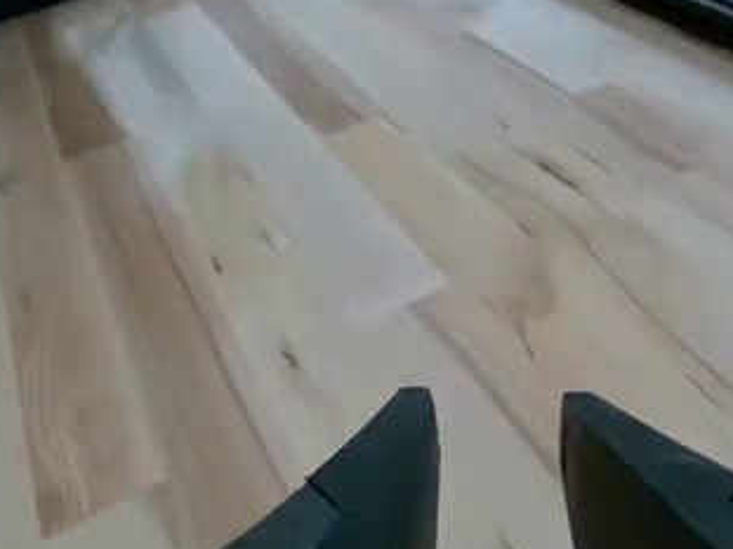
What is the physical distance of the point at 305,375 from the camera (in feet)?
0.981

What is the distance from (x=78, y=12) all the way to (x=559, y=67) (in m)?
0.422

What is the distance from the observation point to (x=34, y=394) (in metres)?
0.318

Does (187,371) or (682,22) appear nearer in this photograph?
(187,371)

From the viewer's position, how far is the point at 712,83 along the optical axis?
40.5cm

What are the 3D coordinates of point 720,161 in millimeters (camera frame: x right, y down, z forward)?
(169, -54, 352)

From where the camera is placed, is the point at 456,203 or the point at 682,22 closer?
the point at 456,203

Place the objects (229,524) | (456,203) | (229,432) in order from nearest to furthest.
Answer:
(229,524) < (229,432) < (456,203)

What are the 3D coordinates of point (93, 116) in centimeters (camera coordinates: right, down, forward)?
(-17.3, -10.0, 50.6)

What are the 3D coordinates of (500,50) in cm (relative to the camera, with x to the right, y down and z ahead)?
(8.5, -14.0, 47.8)

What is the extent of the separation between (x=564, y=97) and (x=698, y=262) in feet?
0.501

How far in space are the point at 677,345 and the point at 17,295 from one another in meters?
0.295

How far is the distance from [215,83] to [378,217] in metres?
0.203

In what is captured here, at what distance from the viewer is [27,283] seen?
378 millimetres

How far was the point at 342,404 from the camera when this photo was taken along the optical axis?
28.4 centimetres

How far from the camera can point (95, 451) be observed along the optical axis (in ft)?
0.951

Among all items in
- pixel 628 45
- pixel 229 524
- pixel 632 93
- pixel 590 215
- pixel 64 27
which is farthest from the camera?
pixel 64 27

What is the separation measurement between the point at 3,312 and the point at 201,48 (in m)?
0.270

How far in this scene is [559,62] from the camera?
0.454 m

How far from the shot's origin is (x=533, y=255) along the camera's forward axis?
327 mm

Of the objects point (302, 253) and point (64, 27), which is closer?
point (302, 253)

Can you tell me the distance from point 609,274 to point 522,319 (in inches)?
1.73

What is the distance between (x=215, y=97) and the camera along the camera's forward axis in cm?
49.7
